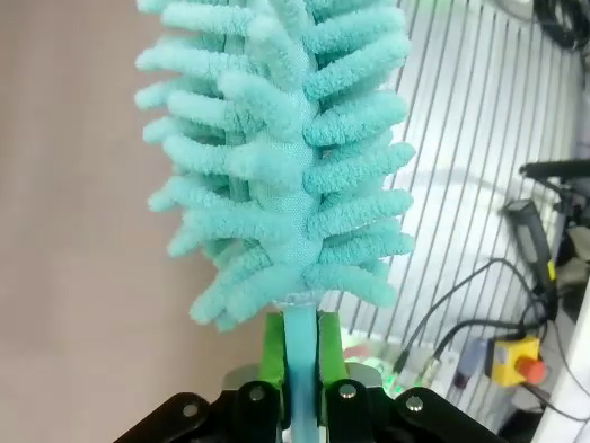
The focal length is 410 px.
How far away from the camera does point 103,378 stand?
34.8cm

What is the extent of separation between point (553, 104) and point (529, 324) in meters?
0.397

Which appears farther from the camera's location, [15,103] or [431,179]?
[431,179]

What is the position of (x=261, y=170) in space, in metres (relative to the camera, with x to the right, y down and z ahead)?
(-0.008, -0.013, 0.100)

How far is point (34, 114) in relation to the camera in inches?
12.60

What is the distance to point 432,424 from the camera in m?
0.085

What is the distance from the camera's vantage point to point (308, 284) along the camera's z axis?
123mm

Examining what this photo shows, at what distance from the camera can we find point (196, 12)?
0.095m

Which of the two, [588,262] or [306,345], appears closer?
[306,345]

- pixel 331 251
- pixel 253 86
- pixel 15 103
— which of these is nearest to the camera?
pixel 253 86

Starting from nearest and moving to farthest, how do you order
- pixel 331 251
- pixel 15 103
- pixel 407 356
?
pixel 331 251, pixel 15 103, pixel 407 356

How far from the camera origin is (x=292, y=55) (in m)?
0.094

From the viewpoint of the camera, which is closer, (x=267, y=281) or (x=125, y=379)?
(x=267, y=281)

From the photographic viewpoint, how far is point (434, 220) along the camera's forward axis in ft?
1.847

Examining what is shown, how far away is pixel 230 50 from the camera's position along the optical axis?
100mm

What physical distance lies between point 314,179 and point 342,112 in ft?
0.065

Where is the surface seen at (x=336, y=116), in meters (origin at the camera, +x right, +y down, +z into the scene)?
(0.011, -0.028, 0.106)

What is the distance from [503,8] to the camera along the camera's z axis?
1.975 feet

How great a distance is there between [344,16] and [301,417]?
123 millimetres

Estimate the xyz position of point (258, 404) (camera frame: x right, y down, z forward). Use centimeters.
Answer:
(-0.9, 4.5, 9.5)

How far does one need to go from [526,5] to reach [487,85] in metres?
0.235

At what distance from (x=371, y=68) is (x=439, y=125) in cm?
51.2

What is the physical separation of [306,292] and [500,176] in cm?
57.4
